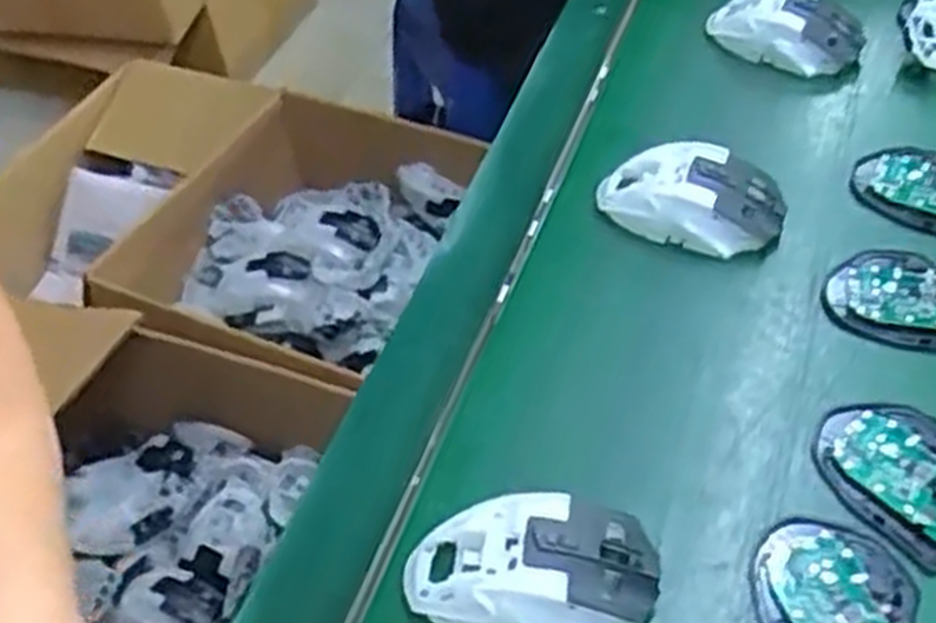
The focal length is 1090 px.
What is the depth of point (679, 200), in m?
0.658
